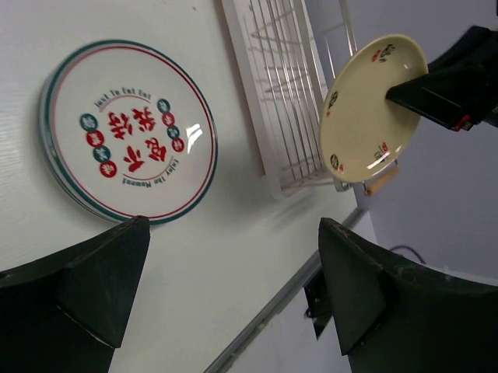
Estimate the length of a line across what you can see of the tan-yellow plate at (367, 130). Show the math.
Physical size ≈ 14.8 cm
Edges: (337, 176), (410, 39)
Size in pixels = √((410 - 337)² + (176 - 39)²) = 155 px
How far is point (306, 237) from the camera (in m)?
0.617
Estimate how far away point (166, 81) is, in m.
0.366
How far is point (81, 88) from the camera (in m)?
0.294
